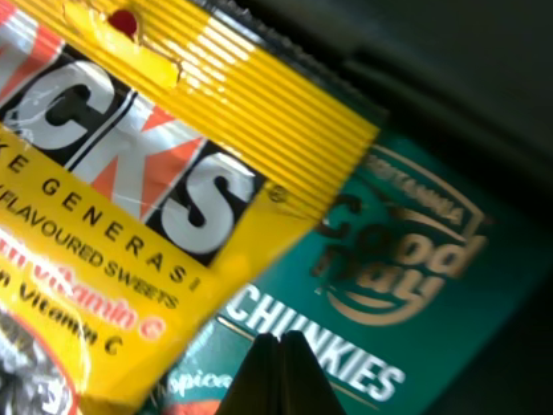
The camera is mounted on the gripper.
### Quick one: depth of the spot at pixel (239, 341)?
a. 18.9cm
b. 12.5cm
b

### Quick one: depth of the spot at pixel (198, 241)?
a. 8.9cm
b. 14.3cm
a

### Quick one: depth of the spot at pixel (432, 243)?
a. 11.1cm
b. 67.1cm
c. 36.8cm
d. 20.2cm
a

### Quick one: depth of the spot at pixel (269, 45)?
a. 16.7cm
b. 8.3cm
b

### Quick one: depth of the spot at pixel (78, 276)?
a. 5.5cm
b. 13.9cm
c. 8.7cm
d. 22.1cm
c

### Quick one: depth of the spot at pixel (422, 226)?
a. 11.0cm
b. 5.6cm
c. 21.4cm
a

